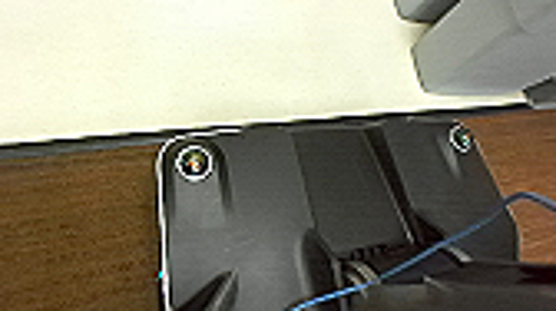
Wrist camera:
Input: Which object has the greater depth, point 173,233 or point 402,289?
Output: Point 173,233 lies farther out.
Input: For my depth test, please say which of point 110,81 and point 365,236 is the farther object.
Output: The farther one is point 110,81.
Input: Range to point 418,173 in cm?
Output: About 57.0 centimeters from the camera.
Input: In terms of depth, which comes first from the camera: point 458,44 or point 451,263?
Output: Point 451,263 sits closer.
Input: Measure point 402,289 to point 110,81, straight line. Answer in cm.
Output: The distance is about 78.7 centimeters.
